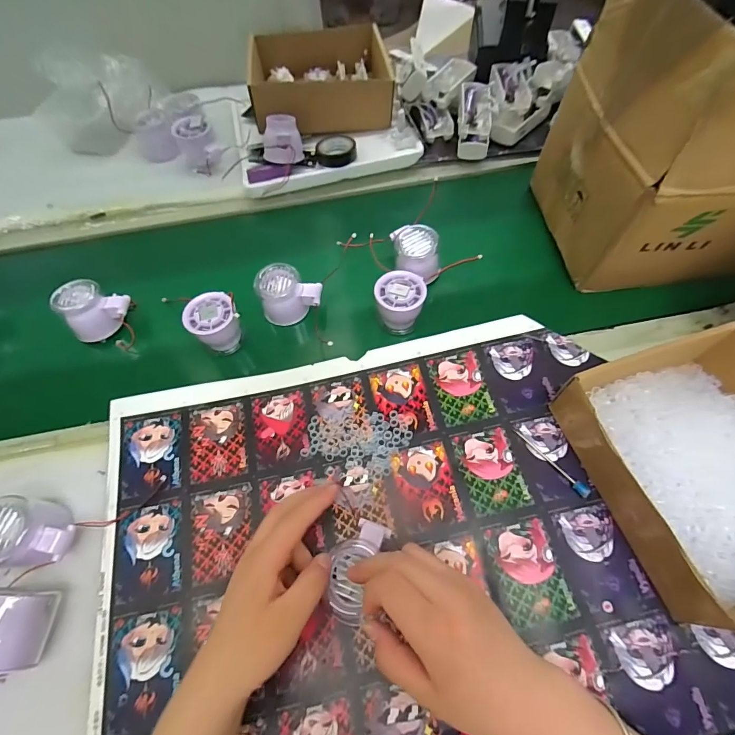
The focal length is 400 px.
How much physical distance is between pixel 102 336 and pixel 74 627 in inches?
12.25

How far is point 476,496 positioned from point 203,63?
0.965m

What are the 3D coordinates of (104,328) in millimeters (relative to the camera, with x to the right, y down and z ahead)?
(-324, -48, 491)

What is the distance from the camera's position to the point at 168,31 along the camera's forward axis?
76.1 cm

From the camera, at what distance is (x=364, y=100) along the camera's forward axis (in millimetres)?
604

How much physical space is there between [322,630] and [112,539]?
216mm

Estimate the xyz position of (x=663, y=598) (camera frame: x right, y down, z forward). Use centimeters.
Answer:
(24.8, 19.4, 33.4)

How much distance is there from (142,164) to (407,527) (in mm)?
715

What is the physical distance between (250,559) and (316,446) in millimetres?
139

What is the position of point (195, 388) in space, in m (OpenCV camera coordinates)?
(-0.195, 0.024, 0.452)

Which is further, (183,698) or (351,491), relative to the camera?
(351,491)

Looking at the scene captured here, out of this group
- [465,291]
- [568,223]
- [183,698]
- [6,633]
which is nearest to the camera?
[183,698]

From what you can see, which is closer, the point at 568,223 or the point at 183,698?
the point at 183,698

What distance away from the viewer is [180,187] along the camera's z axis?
68.6 centimetres

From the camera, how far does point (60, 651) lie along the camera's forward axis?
340 mm

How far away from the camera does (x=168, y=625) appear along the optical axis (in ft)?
1.134

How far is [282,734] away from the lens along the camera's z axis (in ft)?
1.005

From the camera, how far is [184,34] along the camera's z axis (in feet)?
2.542

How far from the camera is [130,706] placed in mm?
320

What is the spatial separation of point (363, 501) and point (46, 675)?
298mm

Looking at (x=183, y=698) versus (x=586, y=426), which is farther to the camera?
(x=586, y=426)

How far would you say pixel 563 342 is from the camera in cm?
44.8

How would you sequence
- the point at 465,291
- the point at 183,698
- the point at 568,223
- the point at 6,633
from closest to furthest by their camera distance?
the point at 183,698, the point at 6,633, the point at 568,223, the point at 465,291
